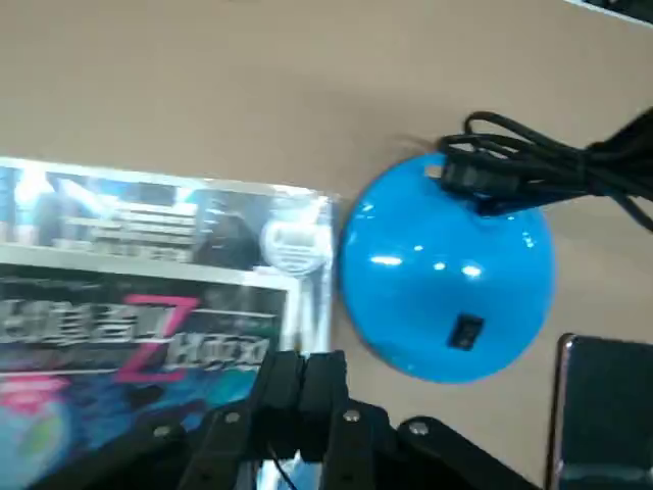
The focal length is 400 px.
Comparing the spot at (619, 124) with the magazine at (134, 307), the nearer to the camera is the magazine at (134, 307).
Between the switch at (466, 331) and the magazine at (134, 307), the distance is 16.6 centimeters.
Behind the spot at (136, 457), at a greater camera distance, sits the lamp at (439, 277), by 14.9 centimeters.
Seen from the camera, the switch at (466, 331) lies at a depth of 20.8 centimeters.
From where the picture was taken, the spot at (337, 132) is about 23.5 centimeters away.
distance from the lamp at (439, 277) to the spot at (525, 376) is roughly 9.1 centimeters
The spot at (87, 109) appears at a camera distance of 20.8 centimeters.
